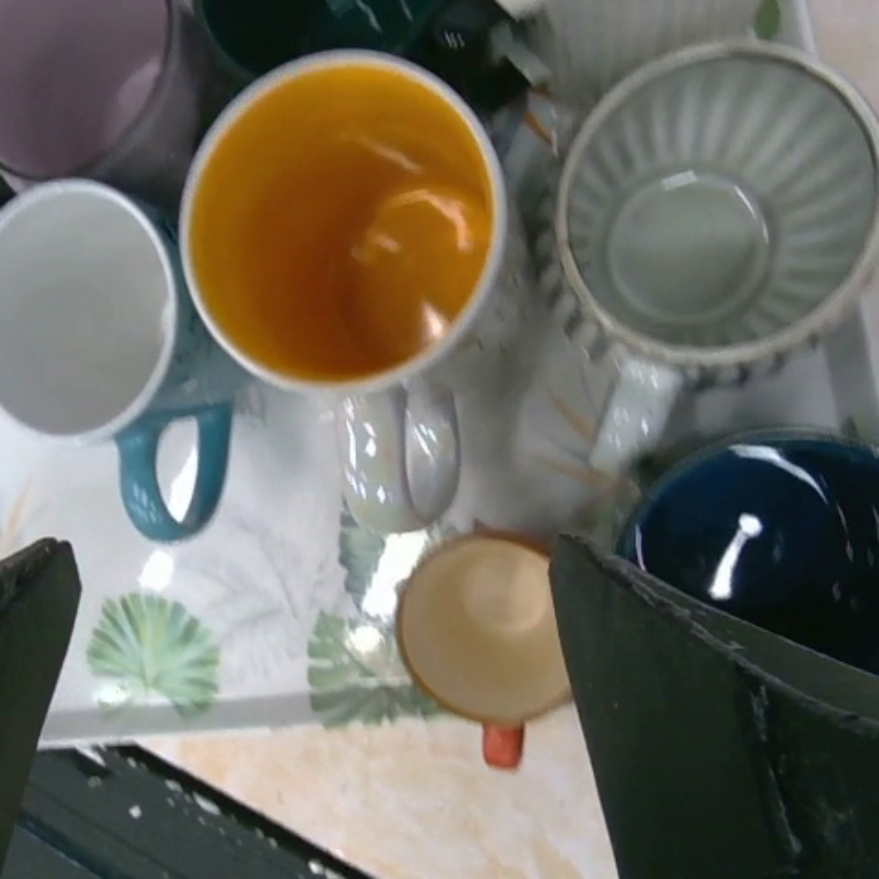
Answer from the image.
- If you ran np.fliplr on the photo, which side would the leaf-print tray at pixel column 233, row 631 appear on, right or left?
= right
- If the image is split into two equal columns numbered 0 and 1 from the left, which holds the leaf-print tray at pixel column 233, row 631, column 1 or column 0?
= column 0
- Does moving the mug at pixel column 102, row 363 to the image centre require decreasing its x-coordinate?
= no
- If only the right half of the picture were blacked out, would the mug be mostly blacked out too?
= no
